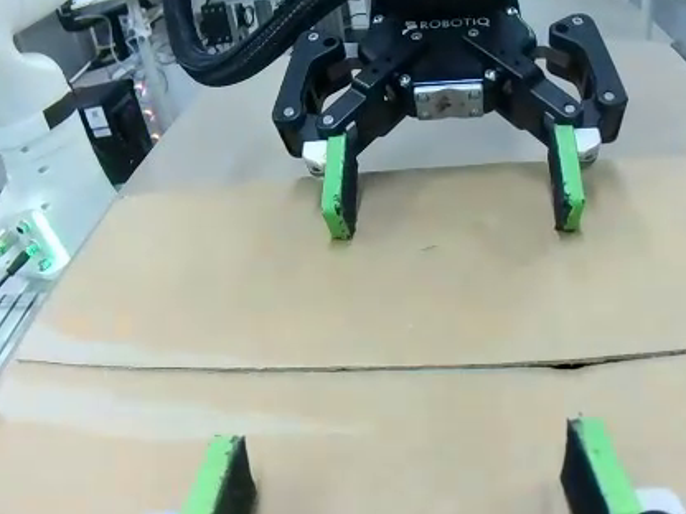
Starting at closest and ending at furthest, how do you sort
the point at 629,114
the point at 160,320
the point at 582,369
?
the point at 582,369 → the point at 160,320 → the point at 629,114

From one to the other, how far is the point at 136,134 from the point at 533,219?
219.1 centimetres

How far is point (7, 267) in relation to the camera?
66.8cm

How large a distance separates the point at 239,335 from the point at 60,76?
1.797ft

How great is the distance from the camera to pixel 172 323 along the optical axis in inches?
8.19

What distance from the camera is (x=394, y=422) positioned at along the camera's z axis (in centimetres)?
15.1

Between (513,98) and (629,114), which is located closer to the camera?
(513,98)

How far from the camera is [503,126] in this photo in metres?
0.523

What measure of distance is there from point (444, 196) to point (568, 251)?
0.062 metres

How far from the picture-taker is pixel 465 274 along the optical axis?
213 mm

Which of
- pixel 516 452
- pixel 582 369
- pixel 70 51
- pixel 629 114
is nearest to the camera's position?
pixel 516 452

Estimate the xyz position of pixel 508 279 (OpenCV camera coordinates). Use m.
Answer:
(0.059, 0.008, 0.207)

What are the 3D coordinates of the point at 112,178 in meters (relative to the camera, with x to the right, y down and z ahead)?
(-0.868, -0.297, 2.121)

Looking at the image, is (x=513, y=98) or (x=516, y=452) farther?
(x=513, y=98)

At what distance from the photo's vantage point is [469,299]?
202mm

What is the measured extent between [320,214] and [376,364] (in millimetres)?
98

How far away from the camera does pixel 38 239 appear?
649 millimetres

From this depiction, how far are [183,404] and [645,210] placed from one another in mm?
192

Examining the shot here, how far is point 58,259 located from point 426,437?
636 millimetres

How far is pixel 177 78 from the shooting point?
2.276 meters

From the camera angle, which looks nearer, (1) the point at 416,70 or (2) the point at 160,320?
(2) the point at 160,320

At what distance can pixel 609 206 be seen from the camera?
23.0 cm

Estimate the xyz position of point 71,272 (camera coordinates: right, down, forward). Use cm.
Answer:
(-12.3, 0.6, 25.2)
